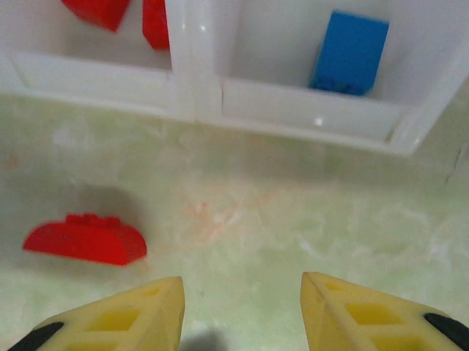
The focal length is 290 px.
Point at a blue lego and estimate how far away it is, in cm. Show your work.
Position in the image: (349, 58)
Opposite edges: (322, 47), (379, 63)
Span in pixels = √((379 - 322)² + (63 - 47)²) = 59 px
Actual span ≈ 3.2 cm
Distance = focal length × actual span / span in pixels = 290 × 3.2 / 59 = 15.7 cm
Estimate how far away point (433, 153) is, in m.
0.180
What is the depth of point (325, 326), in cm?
6.9
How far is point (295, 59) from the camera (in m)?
0.188
